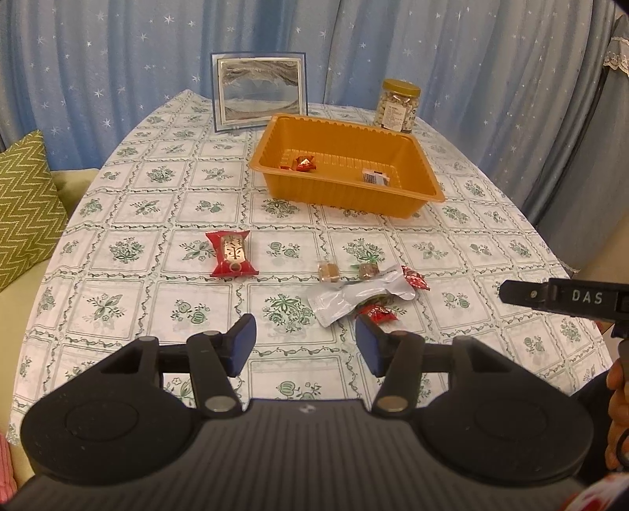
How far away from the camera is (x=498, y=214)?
483mm

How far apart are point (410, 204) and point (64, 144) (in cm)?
116.5

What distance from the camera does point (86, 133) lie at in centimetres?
76.4

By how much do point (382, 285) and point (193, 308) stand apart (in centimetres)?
19.5

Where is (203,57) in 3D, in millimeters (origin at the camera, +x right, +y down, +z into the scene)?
(-300, -555, 681)

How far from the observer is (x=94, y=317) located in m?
0.245

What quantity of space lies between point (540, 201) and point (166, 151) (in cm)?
157.0

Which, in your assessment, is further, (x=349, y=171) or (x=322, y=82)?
(x=322, y=82)

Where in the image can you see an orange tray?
(416, 155)

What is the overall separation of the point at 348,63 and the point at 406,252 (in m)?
0.686

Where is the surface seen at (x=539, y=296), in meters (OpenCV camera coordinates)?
(0.164, 0.034, 0.158)

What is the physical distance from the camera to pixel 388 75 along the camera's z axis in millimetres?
795

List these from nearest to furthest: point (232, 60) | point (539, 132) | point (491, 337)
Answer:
point (491, 337), point (232, 60), point (539, 132)

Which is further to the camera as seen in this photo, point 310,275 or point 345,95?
point 345,95

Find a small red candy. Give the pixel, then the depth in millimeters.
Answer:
[305,163], 473 millimeters

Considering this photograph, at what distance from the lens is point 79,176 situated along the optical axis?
2.380 feet

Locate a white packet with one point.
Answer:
(374, 177)

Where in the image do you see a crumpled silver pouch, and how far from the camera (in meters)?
(362, 294), 0.288 meters

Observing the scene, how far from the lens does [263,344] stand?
261mm

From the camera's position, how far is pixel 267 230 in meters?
0.373

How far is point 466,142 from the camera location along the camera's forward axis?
980mm

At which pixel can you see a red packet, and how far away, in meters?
(231, 254), 0.299 meters
